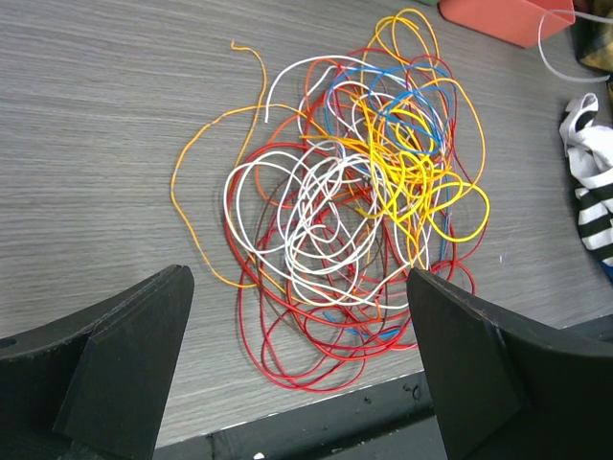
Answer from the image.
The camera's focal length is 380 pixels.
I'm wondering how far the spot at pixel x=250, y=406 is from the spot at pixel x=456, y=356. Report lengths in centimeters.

20.9

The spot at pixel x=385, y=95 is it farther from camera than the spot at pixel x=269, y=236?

Yes.

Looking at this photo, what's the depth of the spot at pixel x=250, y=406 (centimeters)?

27.1

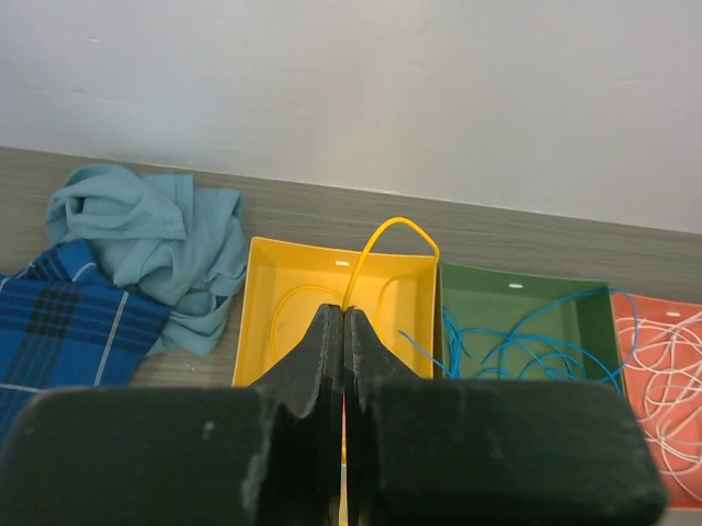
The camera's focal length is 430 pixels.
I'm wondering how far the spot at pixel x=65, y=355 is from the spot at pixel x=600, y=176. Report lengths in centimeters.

54.6

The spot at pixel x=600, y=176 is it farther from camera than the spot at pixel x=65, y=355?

Yes.

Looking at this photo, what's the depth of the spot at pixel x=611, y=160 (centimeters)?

43.7

